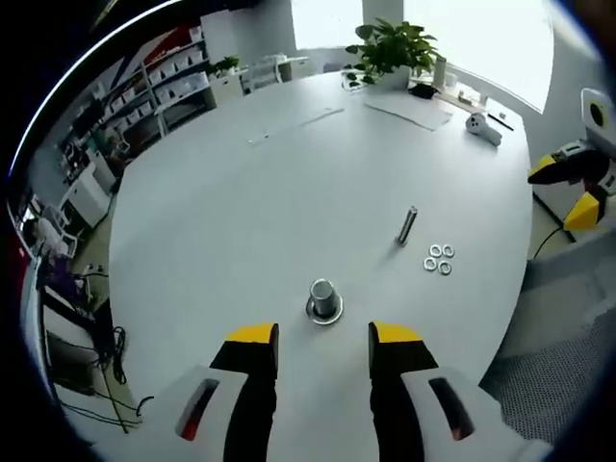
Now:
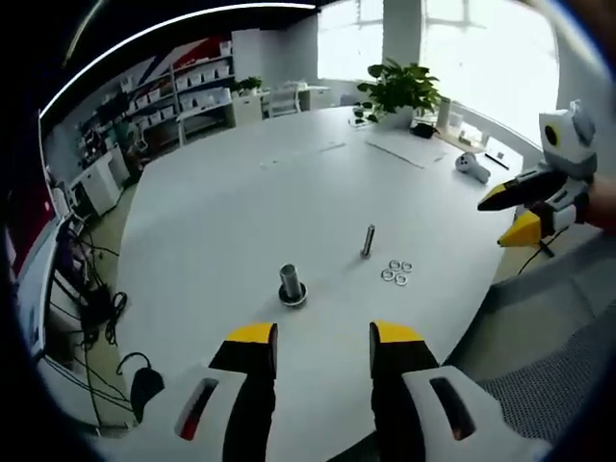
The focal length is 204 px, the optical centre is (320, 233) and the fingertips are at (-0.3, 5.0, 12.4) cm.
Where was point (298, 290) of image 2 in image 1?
[334, 306]
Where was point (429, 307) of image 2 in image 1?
[476, 296]
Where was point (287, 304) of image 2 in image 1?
[318, 323]
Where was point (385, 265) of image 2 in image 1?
[425, 251]
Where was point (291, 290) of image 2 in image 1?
[324, 308]
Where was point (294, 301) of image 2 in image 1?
[327, 319]
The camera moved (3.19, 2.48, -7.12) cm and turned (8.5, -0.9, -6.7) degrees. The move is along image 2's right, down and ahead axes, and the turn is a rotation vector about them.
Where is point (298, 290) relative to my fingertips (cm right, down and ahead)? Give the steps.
Match in image 1: (334, 306)
Lens distortion: small
Without the rotation = (334, 306) rotated by (-8.5, 0.9, 6.7) degrees = (327, 344)
Shift in y = 344 − 290 = 54 px
Pixels from centre = 344 − 233 = 111 px
Depth = (focal length × move down − pixels from centre × move ahead) / shift = (204 × 2.48 − 111 × (-7.12)) / 54 = (505.92 − (-790.32)) / 54 = 1296.24 / 54 = 24.0 cm
Right of the camera ≈ -2.6 cm
Down from the camera ≈ 7.0 cm
From the fingertips = (right, down, depth) − fingertips = (-2.6, 7.0, 24.0) − (-0.3, 5.0, 12.4) = (-2.3, 2.0, 11.6) cm
Is that point where the fingertips would close? no
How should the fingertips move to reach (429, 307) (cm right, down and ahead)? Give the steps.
Match in image 1: (476, 296)
Lens distortion: too large to triangulate
Depth by eye ≈ 24.3 cm
Right of the camera ≈ 15.4 cm
Down from the camera ≈ 10.5 cm
From the fingertips = (right, down, depth) − fingertips = (15.4, 10.5, 24.3) − (-0.3, 5.0, 12.4) = (15.7, 5.5, 11.9) cm
Is that point where the fingertips would close? no
